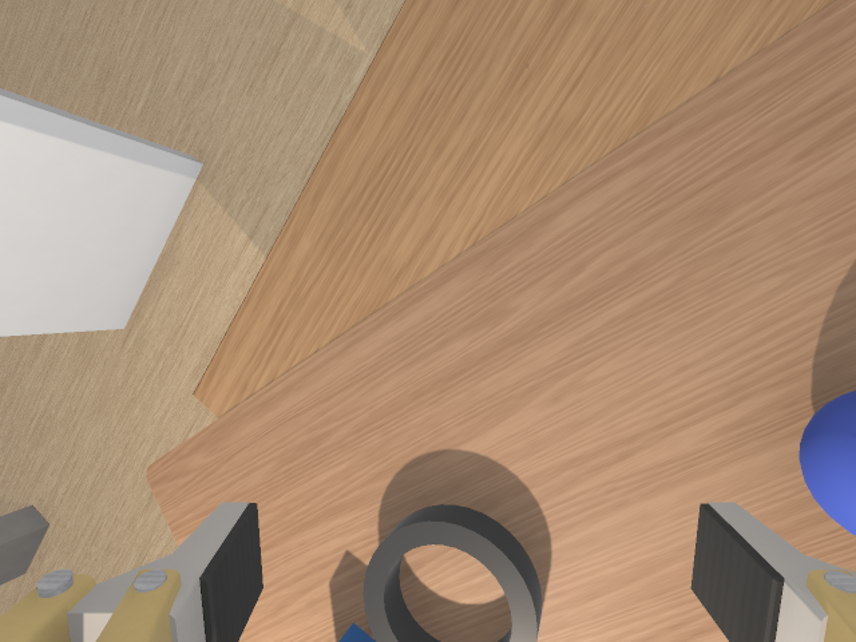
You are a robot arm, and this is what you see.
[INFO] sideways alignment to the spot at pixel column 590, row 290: Right by 77 millimetres
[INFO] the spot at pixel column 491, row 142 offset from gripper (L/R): Right by 25 millimetres
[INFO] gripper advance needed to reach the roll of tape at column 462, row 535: 151 millimetres
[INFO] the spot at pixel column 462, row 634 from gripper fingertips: 242 millimetres
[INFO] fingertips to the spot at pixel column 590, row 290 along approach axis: 172 millimetres
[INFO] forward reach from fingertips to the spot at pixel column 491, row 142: 202 millimetres
